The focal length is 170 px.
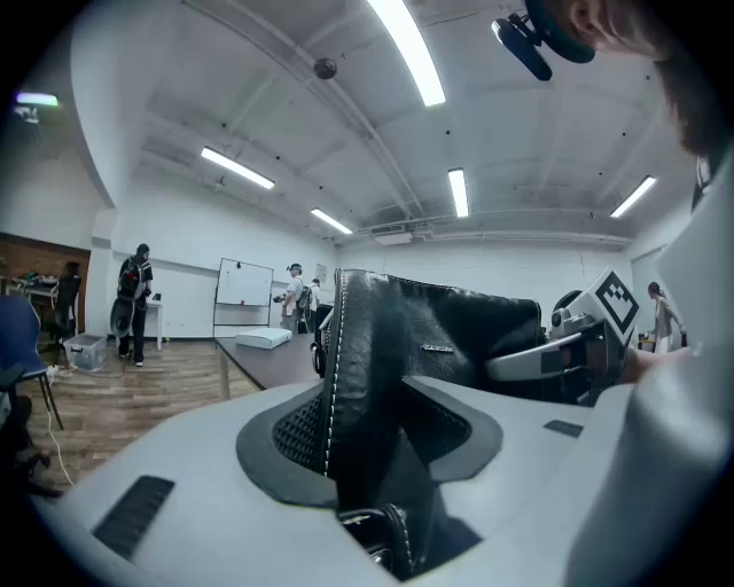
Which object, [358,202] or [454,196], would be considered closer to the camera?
[454,196]

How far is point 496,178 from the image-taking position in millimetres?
2525

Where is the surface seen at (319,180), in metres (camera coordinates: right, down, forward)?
(-1.017, -2.319, 3.148)

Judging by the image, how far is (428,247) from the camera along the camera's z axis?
4497 millimetres

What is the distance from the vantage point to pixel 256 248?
359.5 centimetres

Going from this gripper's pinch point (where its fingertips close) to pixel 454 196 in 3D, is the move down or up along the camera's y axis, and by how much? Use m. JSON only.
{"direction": "up", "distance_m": 1.574}

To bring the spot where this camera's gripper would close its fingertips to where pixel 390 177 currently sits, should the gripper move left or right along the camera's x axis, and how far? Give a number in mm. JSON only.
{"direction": "right", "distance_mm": 406}

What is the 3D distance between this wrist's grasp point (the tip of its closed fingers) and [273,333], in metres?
1.23

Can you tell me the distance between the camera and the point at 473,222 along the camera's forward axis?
12.274 ft

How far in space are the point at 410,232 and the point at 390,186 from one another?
1330mm

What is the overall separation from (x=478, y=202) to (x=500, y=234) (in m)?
0.91

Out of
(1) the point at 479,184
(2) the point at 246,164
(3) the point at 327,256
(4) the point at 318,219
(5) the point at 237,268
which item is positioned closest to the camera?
(2) the point at 246,164

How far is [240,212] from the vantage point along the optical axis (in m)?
3.17

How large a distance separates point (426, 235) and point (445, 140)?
7.484ft

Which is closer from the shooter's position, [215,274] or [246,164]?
[246,164]

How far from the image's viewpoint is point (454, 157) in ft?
7.62

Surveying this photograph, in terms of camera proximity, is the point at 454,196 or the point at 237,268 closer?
the point at 454,196

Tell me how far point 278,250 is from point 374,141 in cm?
333.5

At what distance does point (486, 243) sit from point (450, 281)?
1346mm

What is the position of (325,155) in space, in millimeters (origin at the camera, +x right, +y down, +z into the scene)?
(-750, -2372, 2485)

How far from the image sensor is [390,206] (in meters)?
3.86

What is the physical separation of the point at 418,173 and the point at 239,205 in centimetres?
387.5

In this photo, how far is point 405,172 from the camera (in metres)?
2.88

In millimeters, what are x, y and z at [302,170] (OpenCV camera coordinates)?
(-1270, -2344, 2793)

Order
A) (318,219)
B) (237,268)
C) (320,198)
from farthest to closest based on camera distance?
(318,219), (320,198), (237,268)

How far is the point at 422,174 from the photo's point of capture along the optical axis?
113.07 inches

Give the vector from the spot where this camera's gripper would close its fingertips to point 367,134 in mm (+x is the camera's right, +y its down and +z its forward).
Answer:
(-23, -2421, 1951)
